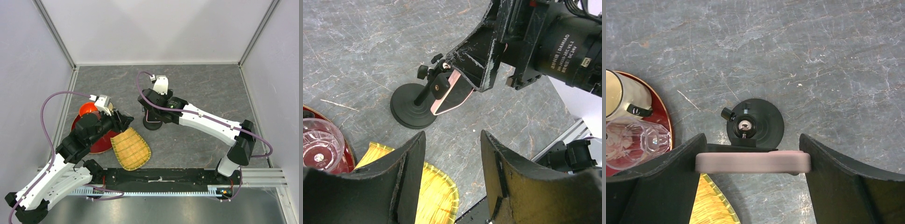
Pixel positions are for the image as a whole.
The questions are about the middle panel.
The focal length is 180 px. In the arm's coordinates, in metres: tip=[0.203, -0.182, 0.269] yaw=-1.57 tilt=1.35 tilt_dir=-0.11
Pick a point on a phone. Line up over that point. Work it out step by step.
Phone: pixel (453, 94)
Spot straight below the gripper: (397, 173)
Error right in the image ≈ 0.044 m
Error up in the image ≈ 0.100 m
Image right, in the arm's axes = (cos(yaw), sin(yaw)) = (cos(-1.57), sin(-1.57)) = (0.001, -1.000)
Image up, in the arm's axes = (-sin(yaw), cos(yaw)) = (1.000, 0.001)
Move = error right × image right + error up × image up = 0.044 × (0.001, -1.000) + 0.100 × (1.000, 0.001) = (0.100, -0.044) m
Goal = tip + move = (0.203, -0.182) + (0.100, -0.044) = (0.303, -0.226) m
Length of the move = √(0.100² + (-0.044)²) = 0.109 m
Lined up before the move (within 0.02 m)? 0.109 ≥ 0.02, so no
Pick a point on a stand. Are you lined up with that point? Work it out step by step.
Stand: pixel (412, 111)
Spot straight below the gripper: (397, 173)
Error right in the image ≈ 0.014 m
Error up in the image ≈ 0.131 m
Image right, in the arm's axes = (cos(yaw), sin(yaw)) = (cos(-1.57), sin(-1.57)) = (0.001, -1.000)
Image up, in the arm's axes = (-sin(yaw), cos(yaw)) = (1.000, 0.001)
Move = error right × image right + error up × image up = 0.014 × (0.001, -1.000) + 0.131 × (1.000, 0.001) = (0.131, -0.014) m
Goal = tip + move = (0.203, -0.182) + (0.131, -0.014) = (0.334, -0.196) m
Length of the move = √(0.131² + (-0.014)²) = 0.132 m
Lined up (within 0.02 m)? 0.132 ≥ 0.02, so no
